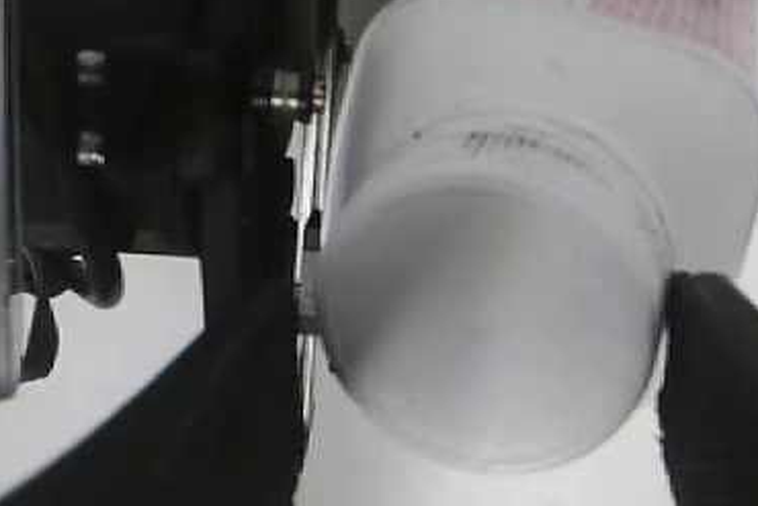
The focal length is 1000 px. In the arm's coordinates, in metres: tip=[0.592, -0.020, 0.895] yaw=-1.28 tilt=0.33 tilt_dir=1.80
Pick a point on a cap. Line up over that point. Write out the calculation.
Cap: at (488, 326)
Spot straight below the gripper: (482, 352)
Gap right in the picture ≈ 0.004 m
Gap up in the picture ≈ 0.010 m
Picture right, in the arm's axes = (cos(yaw), sin(yaw)) = (cos(-1.28), sin(-1.28)) = (0.287, -0.958)
Picture up, in the arm's axes = (-sin(yaw), cos(yaw)) = (0.958, 0.287)
Move = gap right × picture right + gap up × picture up = 0.004 × (0.287, -0.958) + 0.010 × (0.958, 0.287) = (0.011, -0.001) m
Target = tip + move = (0.592, -0.020) + (0.011, -0.001) = (0.603, -0.021) m
Length of the move = √(0.011² + (-0.001)²) = 0.011 m
Lined up before the move (within 0.02 m)? 0.011 < 0.02, so yes
